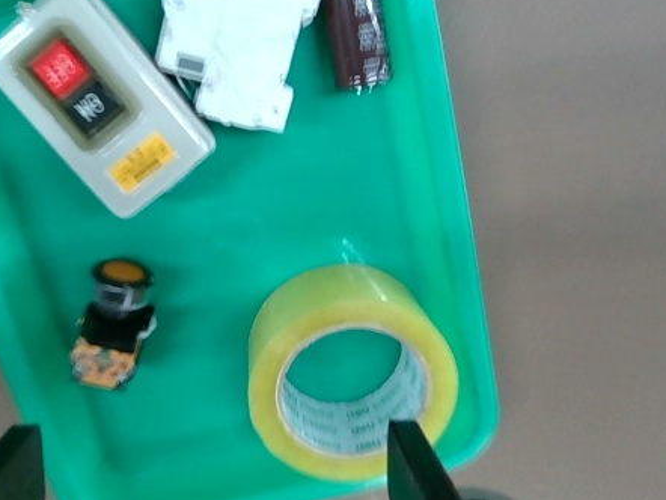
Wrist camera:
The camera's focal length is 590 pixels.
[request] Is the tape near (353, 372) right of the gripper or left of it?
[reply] right
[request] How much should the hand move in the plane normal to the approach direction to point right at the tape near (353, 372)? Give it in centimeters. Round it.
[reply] 7 centimeters to the right; 5 centimeters down
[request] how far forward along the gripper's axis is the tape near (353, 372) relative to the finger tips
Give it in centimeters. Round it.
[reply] 19 centimeters
